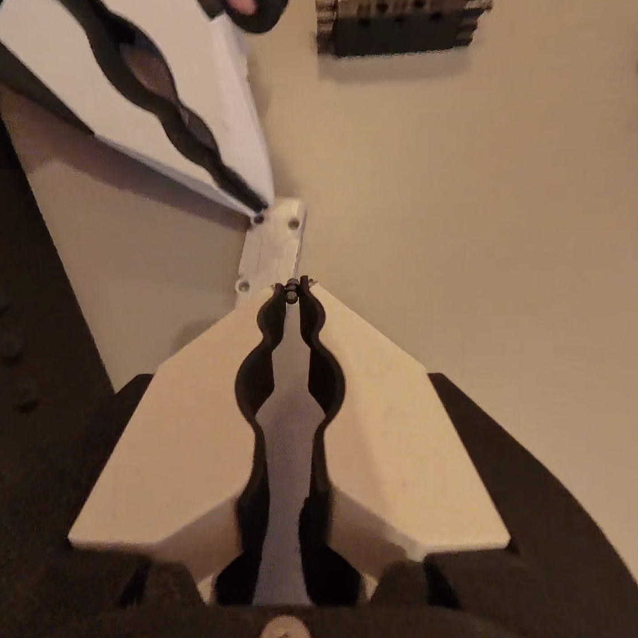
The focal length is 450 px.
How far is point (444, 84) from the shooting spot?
228 millimetres

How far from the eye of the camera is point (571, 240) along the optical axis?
0.687ft

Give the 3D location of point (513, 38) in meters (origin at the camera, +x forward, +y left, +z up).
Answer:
(0.233, -0.093, 0.136)

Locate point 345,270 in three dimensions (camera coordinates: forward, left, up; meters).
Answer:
(0.206, -0.011, 0.021)

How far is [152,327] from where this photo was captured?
0.200 meters

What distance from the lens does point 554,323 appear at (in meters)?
0.201

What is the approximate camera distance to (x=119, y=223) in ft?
0.695

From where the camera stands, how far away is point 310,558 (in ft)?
0.586

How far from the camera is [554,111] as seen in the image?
22.4cm

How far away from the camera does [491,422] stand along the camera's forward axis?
0.085 meters

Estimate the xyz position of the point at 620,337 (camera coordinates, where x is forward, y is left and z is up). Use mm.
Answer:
(200, -125, -8)

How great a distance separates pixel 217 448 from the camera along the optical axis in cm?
7.6
